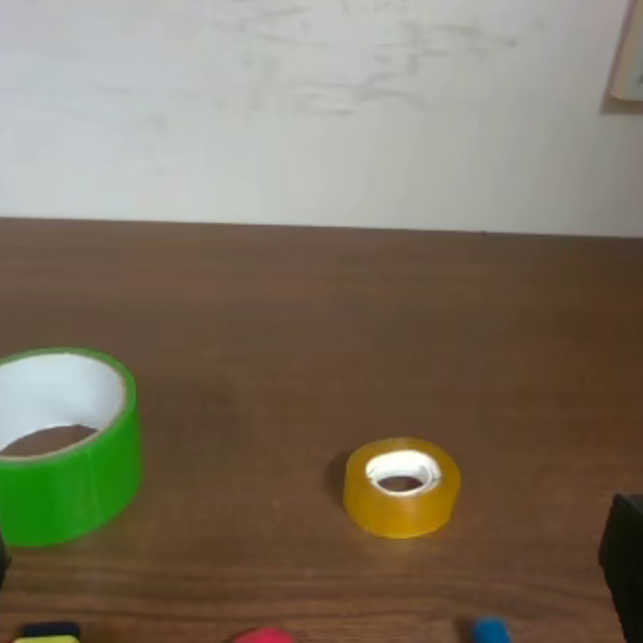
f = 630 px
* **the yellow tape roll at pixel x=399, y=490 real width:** 6 cm.
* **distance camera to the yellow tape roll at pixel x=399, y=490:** 32 cm.
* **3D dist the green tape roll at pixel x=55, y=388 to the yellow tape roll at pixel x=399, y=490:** 19 cm.
